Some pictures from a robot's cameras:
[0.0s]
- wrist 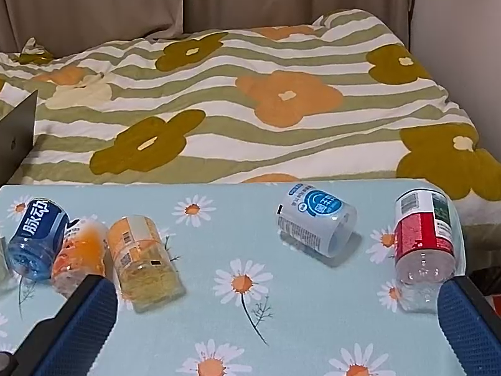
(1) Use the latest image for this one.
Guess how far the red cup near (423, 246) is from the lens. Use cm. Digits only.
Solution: 35.0
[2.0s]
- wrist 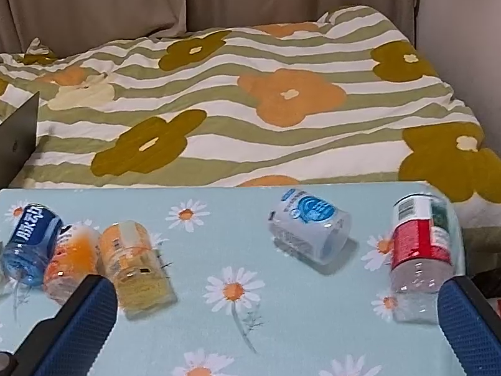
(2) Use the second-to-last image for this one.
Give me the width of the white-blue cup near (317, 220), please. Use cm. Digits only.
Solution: 8.4
